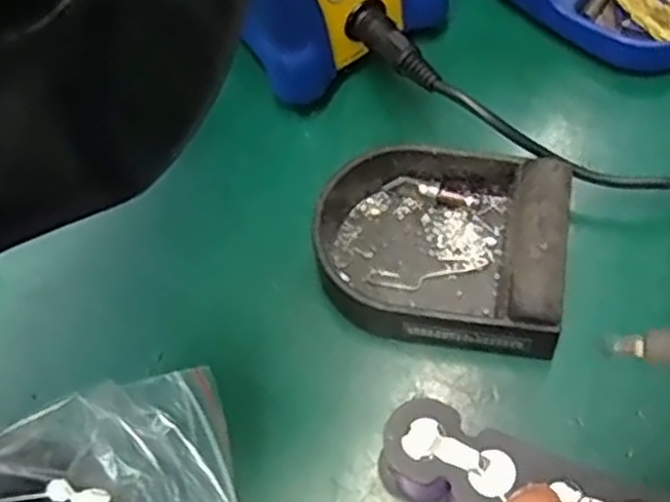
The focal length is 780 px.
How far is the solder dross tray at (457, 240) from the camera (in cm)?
31.5
